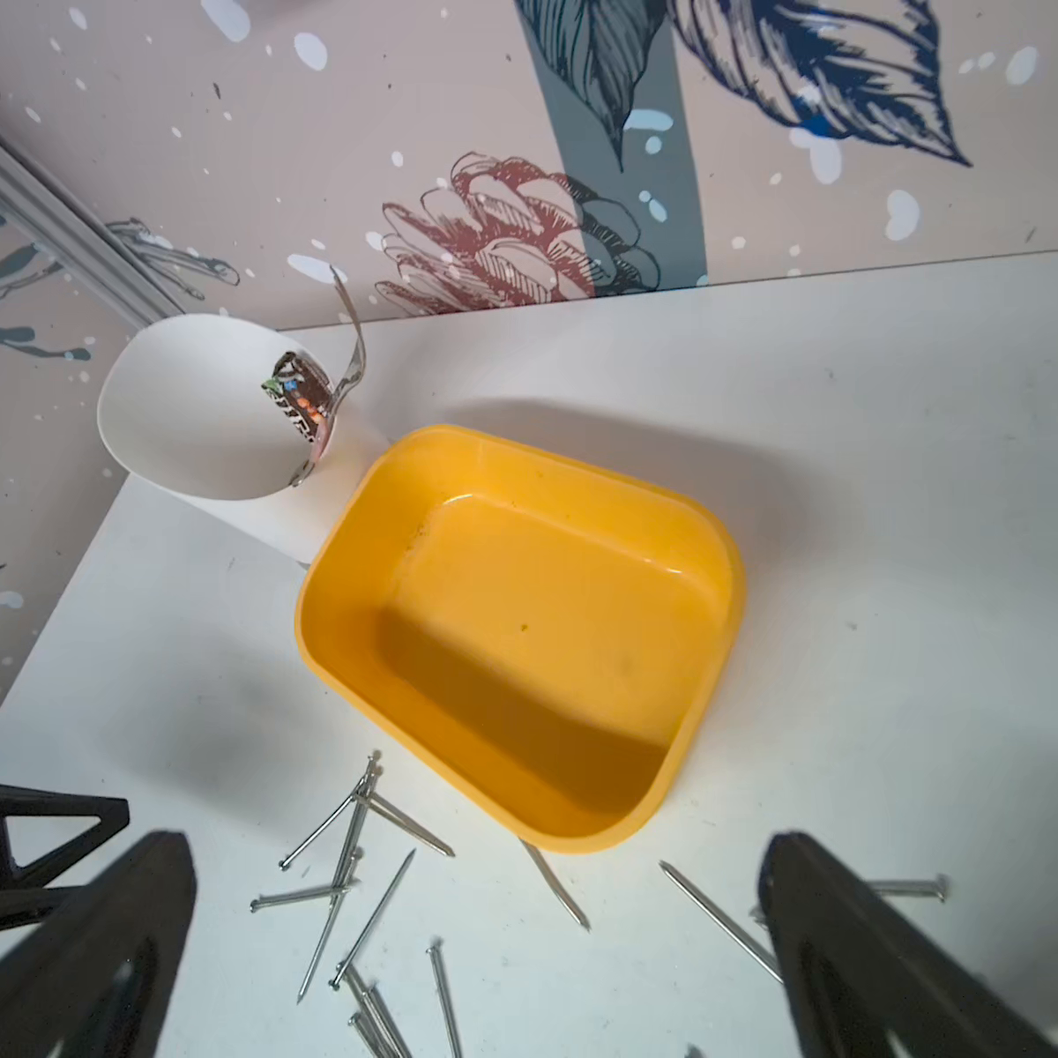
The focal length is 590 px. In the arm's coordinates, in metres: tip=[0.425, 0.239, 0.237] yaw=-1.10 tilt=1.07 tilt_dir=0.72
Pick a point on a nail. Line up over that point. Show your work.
Nail: at (569, 901)
Spot straight below the gripper: (679, 902)
Error right in the image ≈ -0.052 m
Error up in the image ≈ -0.001 m
Image right, in the arm's axes = (cos(yaw), sin(yaw)) = (cos(-1.10), sin(-1.10)) = (0.454, -0.891)
Image up, in the arm's axes = (-sin(yaw), cos(yaw)) = (0.891, 0.454)
Move = error right × image right + error up × image up = -0.052 × (0.454, -0.891) + (-0.001) × (0.891, 0.454) = (-0.024, 0.046) m
Goal = tip + move = (0.425, 0.239) + (-0.024, 0.046) = (0.401, 0.285) m
Distance to move = √((-0.024)² + 0.046²) = 0.052 m
Lined up before moving (within 0.02 m)? 0.052 ≥ 0.02, so no
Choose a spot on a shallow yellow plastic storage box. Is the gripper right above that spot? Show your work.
Shallow yellow plastic storage box: at (522, 600)
Spot straight below the gripper: (679, 902)
Error right in the image ≈ -0.069 m
Error up in the image ≈ 0.149 m
Image right, in the arm's axes = (cos(yaw), sin(yaw)) = (cos(-1.10), sin(-1.10)) = (0.454, -0.891)
Image up, in the arm's axes = (-sin(yaw), cos(yaw)) = (0.891, 0.454)
Move = error right × image right + error up × image up = -0.069 × (0.454, -0.891) + 0.149 × (0.891, 0.454) = (0.101, 0.129) m
Goal = tip + move = (0.425, 0.239) + (0.101, 0.129) = (0.526, 0.368) m
Distance to move = √(0.101² + 0.129²) = 0.164 m
Lined up (within 0.02 m)? 0.164 ≥ 0.02, so no
